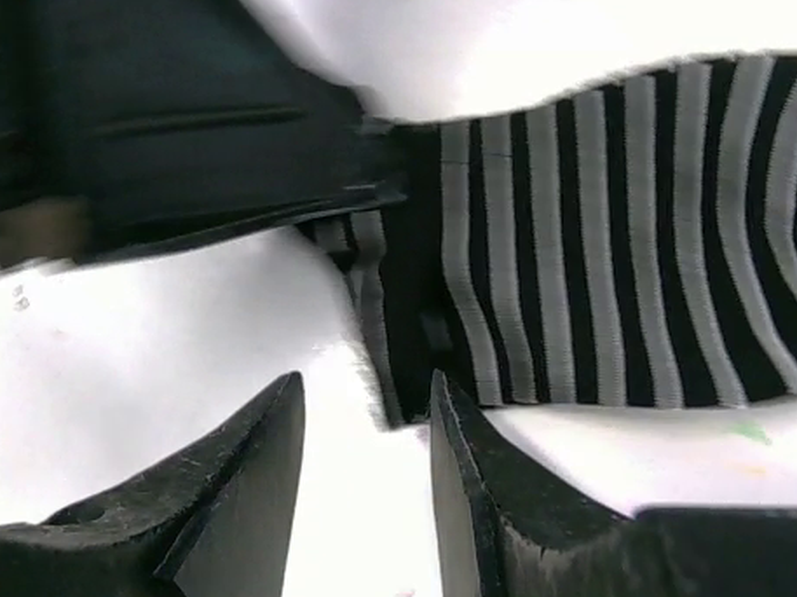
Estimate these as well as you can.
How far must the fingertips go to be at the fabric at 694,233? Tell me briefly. That's about 87 mm.
